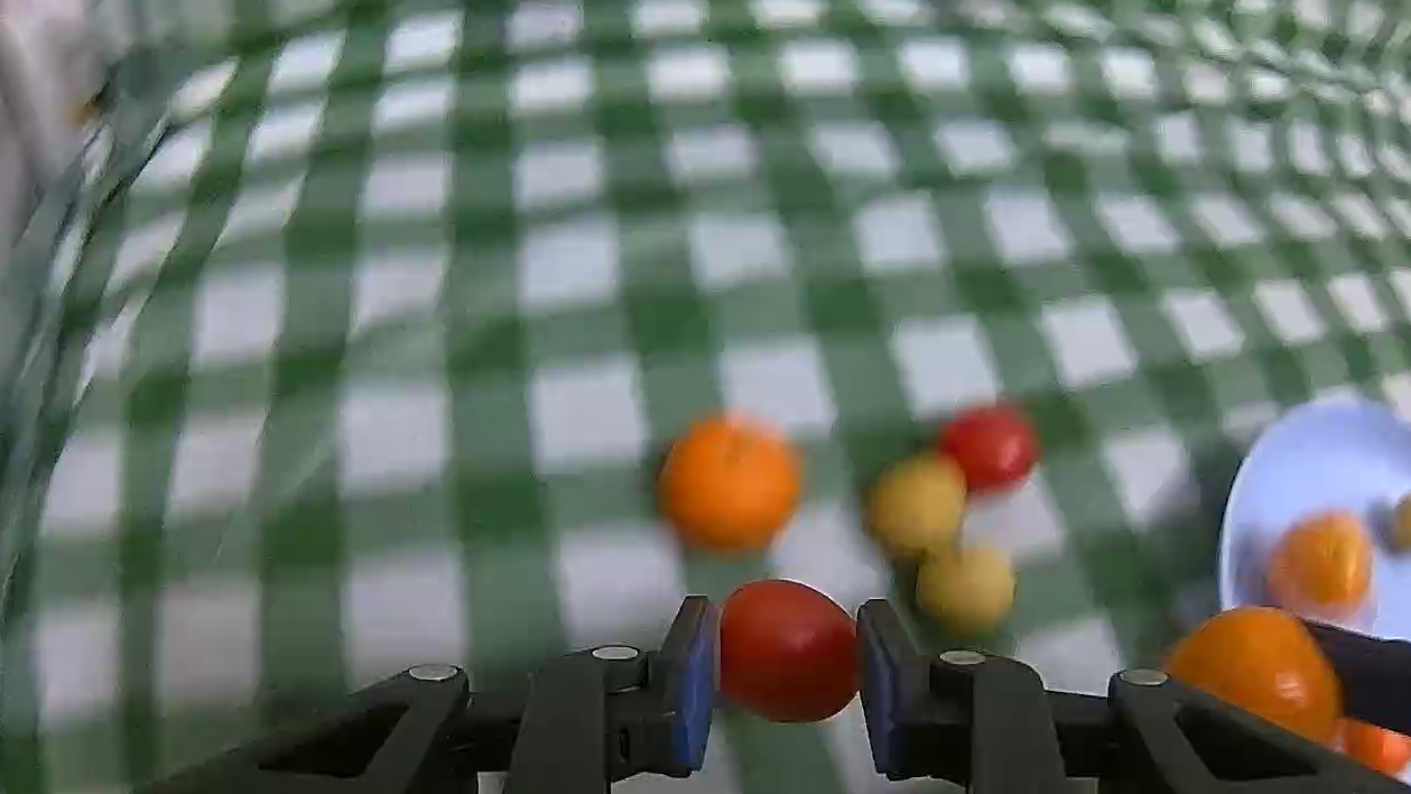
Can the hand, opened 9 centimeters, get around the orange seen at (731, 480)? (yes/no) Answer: yes
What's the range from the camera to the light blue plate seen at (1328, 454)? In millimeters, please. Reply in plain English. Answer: The depth of the light blue plate seen at (1328, 454) is 278 millimeters.
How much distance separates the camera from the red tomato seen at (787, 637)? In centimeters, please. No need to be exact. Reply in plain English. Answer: In camera coordinates, the red tomato seen at (787, 637) has a depth of 14 centimeters.
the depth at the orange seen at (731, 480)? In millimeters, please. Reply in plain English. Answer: In this image, the depth of the orange seen at (731, 480) is roughly 224 millimeters.
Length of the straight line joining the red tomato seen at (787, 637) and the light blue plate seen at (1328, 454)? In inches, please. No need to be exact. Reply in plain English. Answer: The red tomato seen at (787, 637) and the light blue plate seen at (1328, 454) are 10 inches apart.
